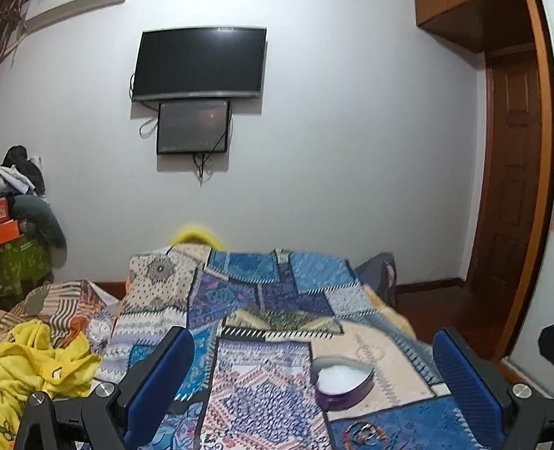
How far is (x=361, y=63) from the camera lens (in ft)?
5.06

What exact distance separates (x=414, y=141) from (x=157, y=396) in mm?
1996

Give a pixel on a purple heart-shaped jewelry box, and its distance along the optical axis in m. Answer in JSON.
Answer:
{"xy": [344, 383], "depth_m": 0.367}

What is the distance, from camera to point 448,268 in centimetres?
201.2

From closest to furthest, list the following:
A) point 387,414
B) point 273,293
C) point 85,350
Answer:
1. point 387,414
2. point 85,350
3. point 273,293

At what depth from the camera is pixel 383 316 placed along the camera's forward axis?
0.73 meters

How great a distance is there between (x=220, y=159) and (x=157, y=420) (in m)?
1.56

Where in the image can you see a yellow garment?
(11, 404)

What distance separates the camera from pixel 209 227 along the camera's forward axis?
1618mm

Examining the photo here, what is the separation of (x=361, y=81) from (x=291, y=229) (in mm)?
1026

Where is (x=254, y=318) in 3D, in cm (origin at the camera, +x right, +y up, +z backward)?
(-4.8, -18.6, -55.2)

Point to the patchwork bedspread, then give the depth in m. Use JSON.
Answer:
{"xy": [266, 414], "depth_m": 0.332}

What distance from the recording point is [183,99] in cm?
139.1

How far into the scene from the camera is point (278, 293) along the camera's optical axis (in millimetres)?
882

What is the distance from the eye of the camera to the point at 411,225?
185.1 centimetres

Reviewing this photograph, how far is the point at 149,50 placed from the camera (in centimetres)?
126.6

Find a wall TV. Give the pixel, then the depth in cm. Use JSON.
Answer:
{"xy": [199, 63], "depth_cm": 134.2}

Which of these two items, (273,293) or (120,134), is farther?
(120,134)

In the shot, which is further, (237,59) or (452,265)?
(452,265)

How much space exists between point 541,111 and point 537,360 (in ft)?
5.07

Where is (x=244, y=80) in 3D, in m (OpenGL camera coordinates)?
(-0.195, 0.784, -1.409)
